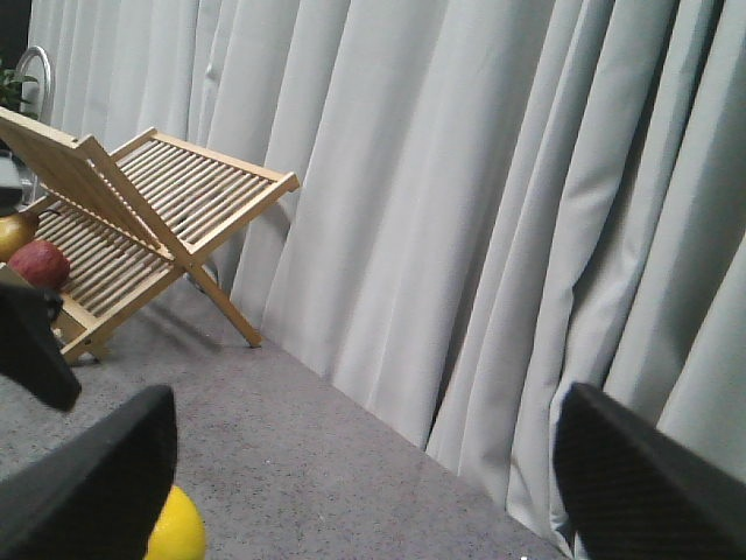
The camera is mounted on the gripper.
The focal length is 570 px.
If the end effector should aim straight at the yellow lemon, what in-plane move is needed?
0.122 m left and 0.213 m down, then it's aligned.
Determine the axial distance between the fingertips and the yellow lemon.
Estimated 0.179 m.
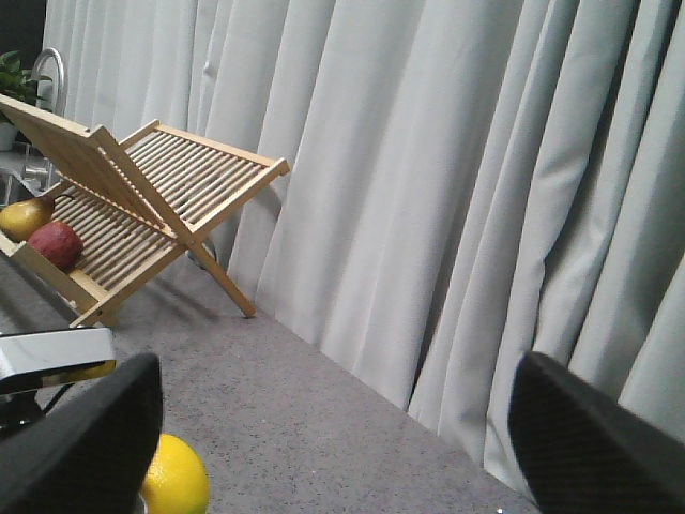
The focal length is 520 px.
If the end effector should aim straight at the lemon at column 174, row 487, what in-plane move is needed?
0.114 m left and 0.207 m down, then it's aligned.
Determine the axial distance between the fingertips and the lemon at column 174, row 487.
Estimated 0.180 m.
